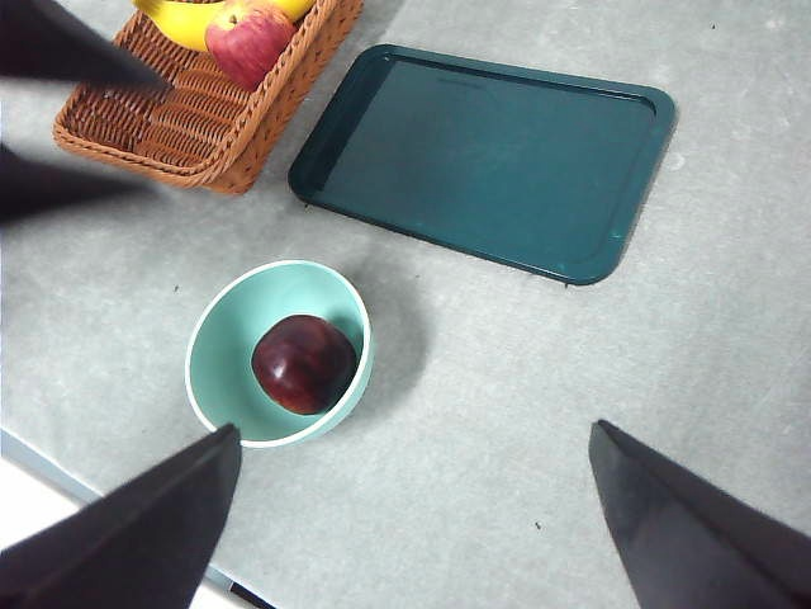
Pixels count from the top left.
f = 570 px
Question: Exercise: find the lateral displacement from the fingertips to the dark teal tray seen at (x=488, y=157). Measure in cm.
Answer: About 5.5 cm right, I think.

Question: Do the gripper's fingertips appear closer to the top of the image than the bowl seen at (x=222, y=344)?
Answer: Nope.

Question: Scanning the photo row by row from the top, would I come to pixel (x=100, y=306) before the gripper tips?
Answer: Yep.

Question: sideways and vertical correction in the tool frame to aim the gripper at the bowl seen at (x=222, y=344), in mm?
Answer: In gripper coordinates, pointing the fingers straight at the bowl seen at (x=222, y=344) calls for a shift of 128 mm left and 91 mm down.

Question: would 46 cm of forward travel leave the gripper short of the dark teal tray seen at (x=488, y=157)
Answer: Nope

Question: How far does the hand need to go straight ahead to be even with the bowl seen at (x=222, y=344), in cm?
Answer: That'd be 23.9 cm.

